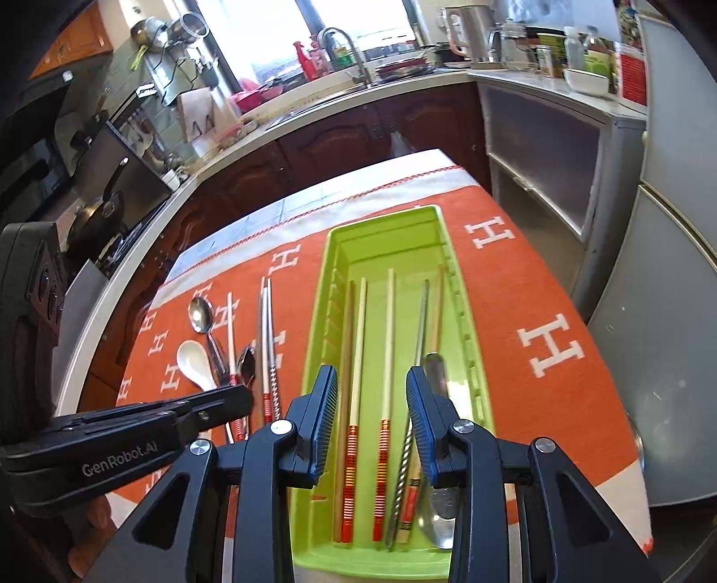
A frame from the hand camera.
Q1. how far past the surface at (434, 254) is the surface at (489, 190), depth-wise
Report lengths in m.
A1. 0.742

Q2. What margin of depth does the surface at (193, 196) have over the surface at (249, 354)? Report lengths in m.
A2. 0.540

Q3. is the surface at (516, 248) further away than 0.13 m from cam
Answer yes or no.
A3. Yes

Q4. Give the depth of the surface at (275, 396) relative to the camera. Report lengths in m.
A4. 0.232

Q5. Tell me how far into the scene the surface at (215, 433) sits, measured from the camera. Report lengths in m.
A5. 0.229

